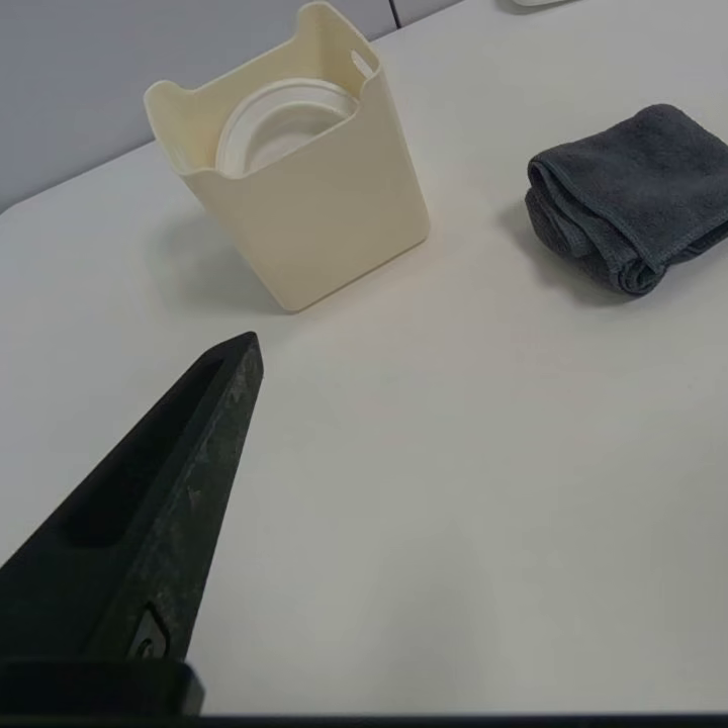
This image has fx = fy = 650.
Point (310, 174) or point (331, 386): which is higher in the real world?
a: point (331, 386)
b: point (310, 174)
b
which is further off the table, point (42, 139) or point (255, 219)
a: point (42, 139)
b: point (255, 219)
b
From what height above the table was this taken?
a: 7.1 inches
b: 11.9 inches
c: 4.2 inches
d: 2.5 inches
b
